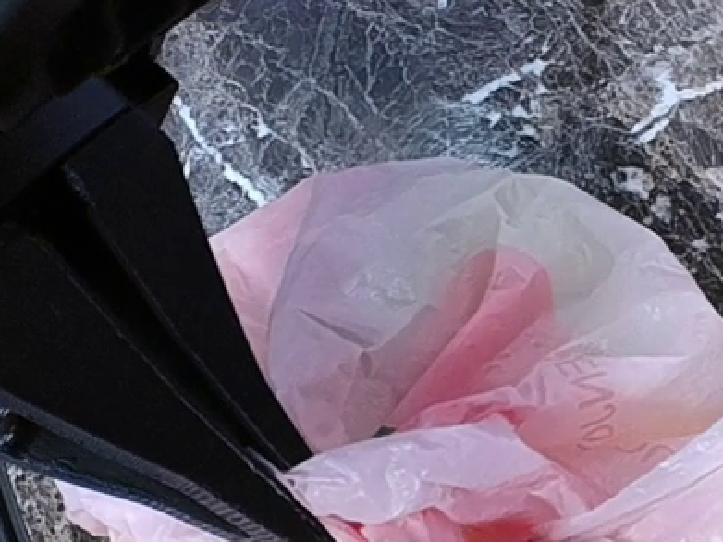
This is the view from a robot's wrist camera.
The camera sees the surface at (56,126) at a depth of 8 cm.
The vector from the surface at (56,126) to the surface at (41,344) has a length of 3 cm.
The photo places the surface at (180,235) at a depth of 9 cm.
